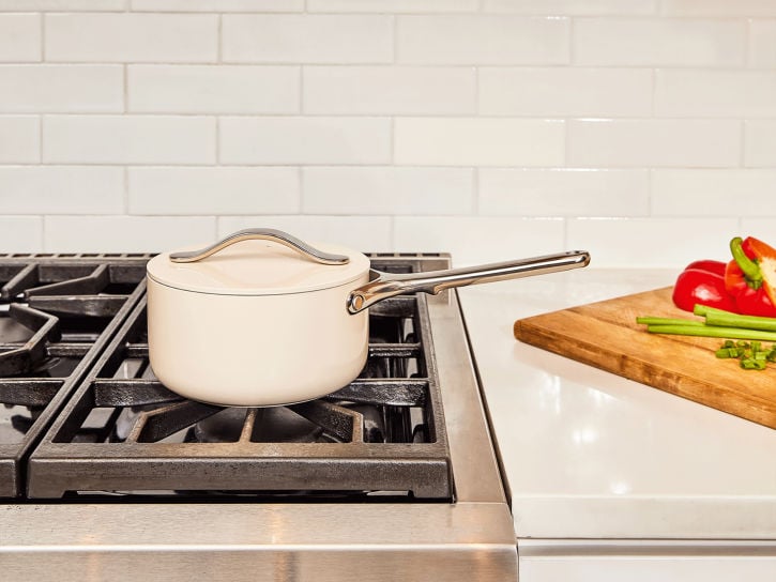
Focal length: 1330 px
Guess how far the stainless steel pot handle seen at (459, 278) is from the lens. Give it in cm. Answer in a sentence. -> The distance between the lens and the stainless steel pot handle seen at (459, 278) is 121.1 centimeters.
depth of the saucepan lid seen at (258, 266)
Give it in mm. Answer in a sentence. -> The distance between the lens and the saucepan lid seen at (258, 266) is 1166 millimeters.
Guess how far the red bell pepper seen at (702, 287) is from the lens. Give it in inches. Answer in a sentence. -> The red bell pepper seen at (702, 287) sits 56.8 inches from the camera.
